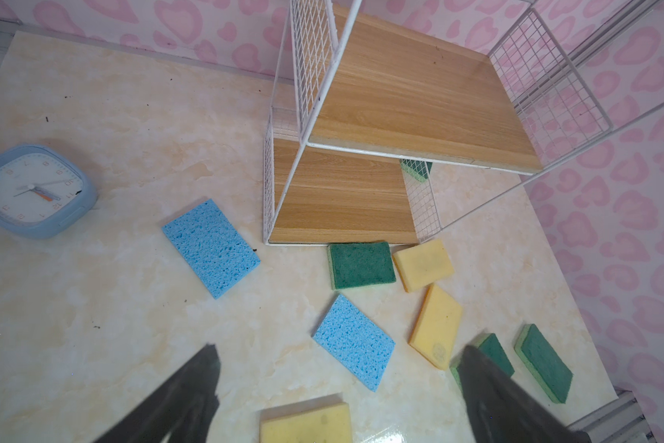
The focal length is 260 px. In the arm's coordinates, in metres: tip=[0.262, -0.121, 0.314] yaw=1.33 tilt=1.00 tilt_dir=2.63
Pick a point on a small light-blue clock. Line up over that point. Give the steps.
Small light-blue clock: pixel (37, 193)
Going straight down, the gripper lands at: (253, 356)
Error right in the image ~ -0.272 m
Error up in the image ~ 0.161 m
Image right, in the arm's axes = (cos(yaw), sin(yaw)) = (cos(1.33), sin(1.33)) = (0.238, 0.971)
Image up, in the arm's axes = (-sin(yaw), cos(yaw)) = (-0.971, 0.238)
Move = error right * image right + error up * image up = -0.272 * (0.238, 0.971) + 0.161 * (-0.971, 0.238) = (-0.221, -0.226) m
Target = tip + move = (0.262, -0.121) + (-0.221, -0.226) = (0.041, -0.347) m
Distance to move = sqrt((-0.221)**2 + (-0.226)**2) = 0.316 m
Lined up already (within 0.02 m)? 0.316 >= 0.02, so no
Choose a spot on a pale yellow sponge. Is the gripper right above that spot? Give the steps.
Pale yellow sponge: pixel (421, 262)
Going straight down, the gripper lands at: (253, 356)
Error right in the image ~ 0.282 m
Error up in the image ~ 0.146 m
Image right, in the arm's axes = (cos(yaw), sin(yaw)) = (cos(1.33), sin(1.33)) = (0.238, 0.971)
Image up, in the arm's axes = (-sin(yaw), cos(yaw)) = (-0.971, 0.238)
Move = error right * image right + error up * image up = 0.282 * (0.238, 0.971) + 0.146 * (-0.971, 0.238) = (-0.075, 0.309) m
Target = tip + move = (0.262, -0.121) + (-0.075, 0.309) = (0.187, 0.188) m
Distance to move = sqrt((-0.075)**2 + 0.309**2) = 0.318 m
Lined up (within 0.02 m)? 0.318 >= 0.02, so no
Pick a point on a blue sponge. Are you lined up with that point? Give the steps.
Blue sponge: pixel (213, 247)
Going straight down, the gripper lands at: (253, 356)
Error right in the image ~ -0.076 m
Error up in the image ~ 0.129 m
Image right, in the arm's axes = (cos(yaw), sin(yaw)) = (cos(1.33), sin(1.33)) = (0.238, 0.971)
Image up, in the arm's axes = (-sin(yaw), cos(yaw)) = (-0.971, 0.238)
Move = error right * image right + error up * image up = -0.076 * (0.238, 0.971) + 0.129 * (-0.971, 0.238) = (-0.143, -0.043) m
Target = tip + move = (0.262, -0.121) + (-0.143, -0.043) = (0.119, -0.164) m
Distance to move = sqrt((-0.143)**2 + (-0.043)**2) = 0.149 m
Lined up (within 0.02 m)? 0.149 >= 0.02, so no
